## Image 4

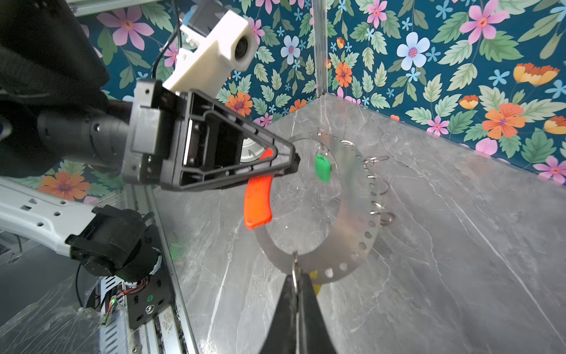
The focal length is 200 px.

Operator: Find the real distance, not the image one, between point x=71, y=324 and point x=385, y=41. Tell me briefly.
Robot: About 93.4 cm, straight-line.
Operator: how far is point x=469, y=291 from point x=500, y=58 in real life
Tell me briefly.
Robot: Just about 45.2 cm.
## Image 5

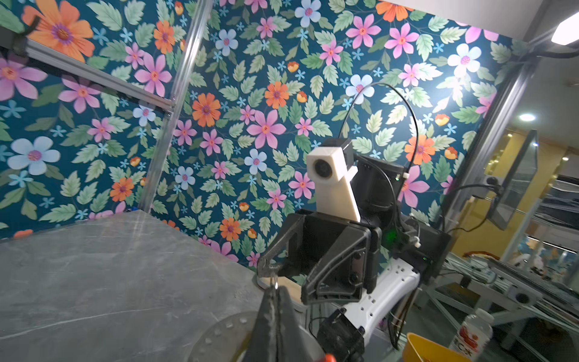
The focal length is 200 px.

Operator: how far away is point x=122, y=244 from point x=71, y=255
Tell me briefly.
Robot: About 11.3 cm, straight-line.
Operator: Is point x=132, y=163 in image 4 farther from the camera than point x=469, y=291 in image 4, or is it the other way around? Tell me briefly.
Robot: Farther: point x=469, y=291 in image 4
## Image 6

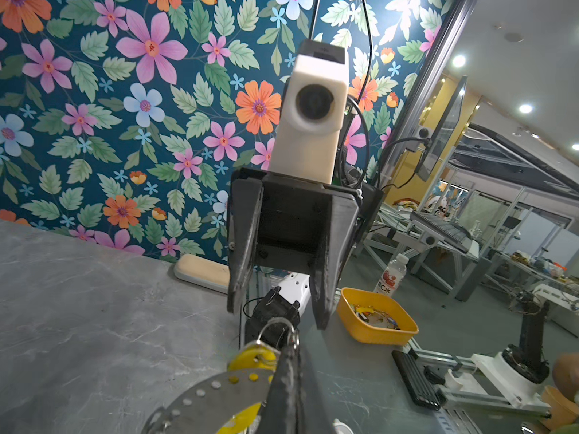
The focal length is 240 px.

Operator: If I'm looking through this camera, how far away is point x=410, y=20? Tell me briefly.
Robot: Depth: 60.1 cm.
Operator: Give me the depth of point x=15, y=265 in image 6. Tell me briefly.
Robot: Somewhere near 48.5 cm.
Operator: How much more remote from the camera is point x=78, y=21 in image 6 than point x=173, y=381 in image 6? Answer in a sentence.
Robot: Point x=78, y=21 in image 6 sits 11.5 cm further back.
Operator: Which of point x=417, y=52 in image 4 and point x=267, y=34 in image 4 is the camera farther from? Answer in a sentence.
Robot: Point x=267, y=34 in image 4 is the more distant one.
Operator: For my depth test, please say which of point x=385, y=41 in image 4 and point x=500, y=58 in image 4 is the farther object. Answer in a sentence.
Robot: I think point x=385, y=41 in image 4.
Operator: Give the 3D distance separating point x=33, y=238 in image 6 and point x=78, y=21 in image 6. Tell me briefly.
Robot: About 44.7 cm, straight-line.
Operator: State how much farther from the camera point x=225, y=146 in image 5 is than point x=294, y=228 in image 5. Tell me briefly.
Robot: 55.6 cm.
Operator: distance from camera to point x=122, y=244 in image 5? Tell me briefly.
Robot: Maybe 58.1 cm.
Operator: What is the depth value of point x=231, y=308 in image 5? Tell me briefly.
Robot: 52.9 cm, roughly.
